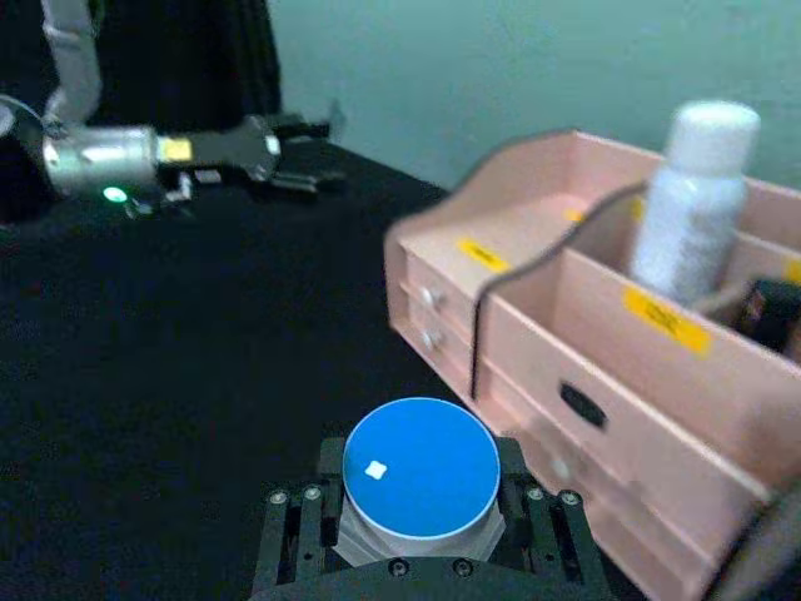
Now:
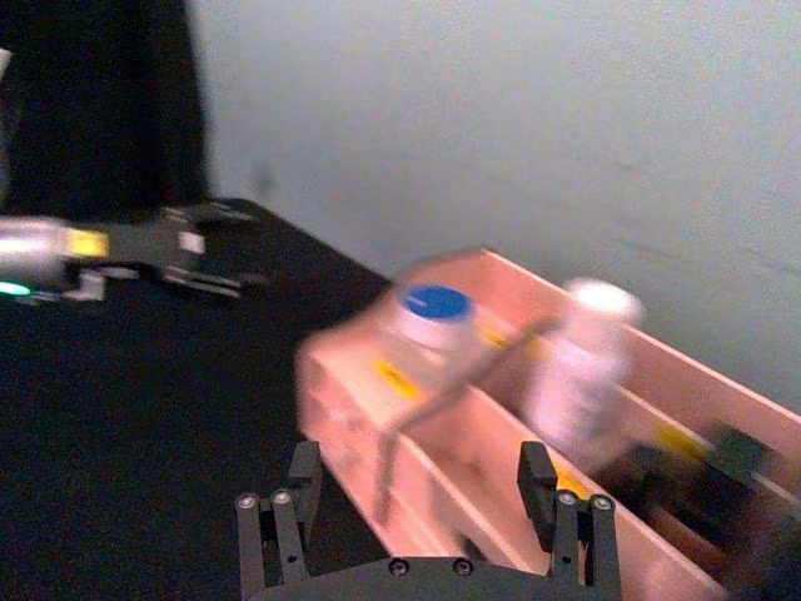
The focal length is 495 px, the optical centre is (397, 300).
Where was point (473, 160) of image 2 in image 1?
[551, 45]
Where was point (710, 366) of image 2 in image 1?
out of view
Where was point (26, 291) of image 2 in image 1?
[124, 196]
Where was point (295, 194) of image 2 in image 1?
[364, 122]
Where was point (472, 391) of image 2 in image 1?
[566, 252]
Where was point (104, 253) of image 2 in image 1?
[191, 158]
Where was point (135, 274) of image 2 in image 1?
[219, 179]
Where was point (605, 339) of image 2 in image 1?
[719, 160]
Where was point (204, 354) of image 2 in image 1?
[288, 265]
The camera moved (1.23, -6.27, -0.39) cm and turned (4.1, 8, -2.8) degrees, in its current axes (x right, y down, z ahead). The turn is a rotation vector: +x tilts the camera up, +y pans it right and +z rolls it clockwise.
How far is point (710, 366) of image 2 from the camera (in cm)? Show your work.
Match in image 1: out of view, so can't triangulate
Depth by eye: about 39.9 cm
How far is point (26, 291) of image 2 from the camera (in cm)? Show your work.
Match in image 1: (124, 196)
Lens distortion: small
With the camera's turn undone = (124, 196) rotated by (-4.1, -8, 2.8) degrees = (36, 209)
Parallax in y = 209 - 291 = -82 px
Pixels from centre = 209 - 300 = -91 px
Depth = (focal length * move down - pixels from centre * move ahead) / parallax = (495 * (-6.27) - (-91) * (-0.39)) / (-82) = (-3103.65 - 35.49) / (-82) = -3139.14 / (-82) = 38.3 cm
